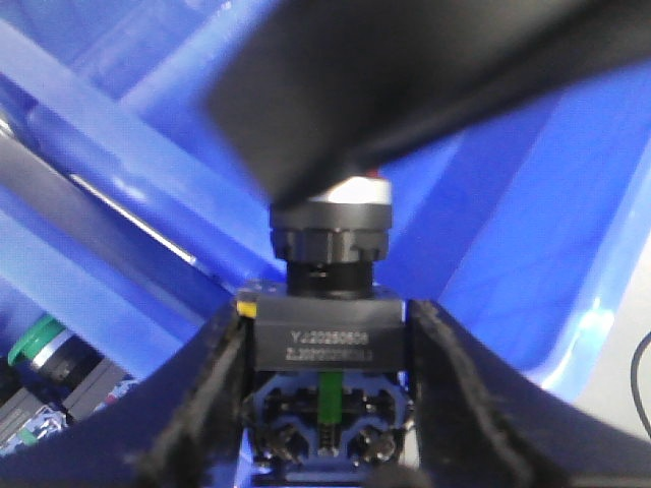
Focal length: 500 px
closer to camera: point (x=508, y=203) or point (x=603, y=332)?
point (x=603, y=332)

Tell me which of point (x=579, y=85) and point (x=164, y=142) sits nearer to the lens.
point (x=579, y=85)

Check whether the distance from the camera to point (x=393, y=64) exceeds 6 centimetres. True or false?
true

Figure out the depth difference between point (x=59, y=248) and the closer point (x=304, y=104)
5.8 centimetres

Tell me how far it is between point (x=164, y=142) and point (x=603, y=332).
16.6 centimetres

